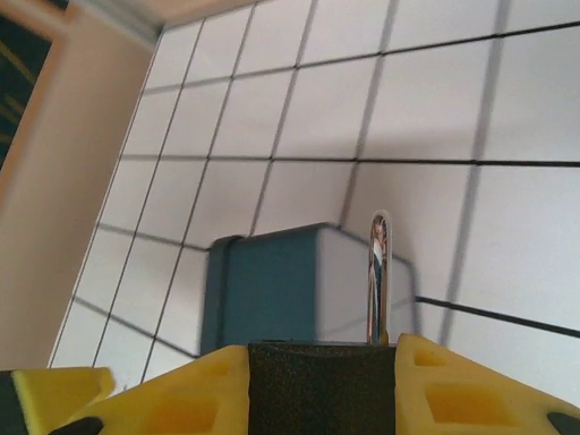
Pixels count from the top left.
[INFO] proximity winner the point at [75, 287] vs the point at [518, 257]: The point at [518, 257].
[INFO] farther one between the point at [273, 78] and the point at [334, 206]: The point at [273, 78].
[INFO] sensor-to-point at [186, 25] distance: 0.63 metres.
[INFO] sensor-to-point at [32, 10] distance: 0.61 metres.
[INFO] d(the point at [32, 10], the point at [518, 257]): 0.67 metres.
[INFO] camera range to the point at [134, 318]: 0.51 metres.
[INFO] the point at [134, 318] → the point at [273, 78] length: 0.31 metres.
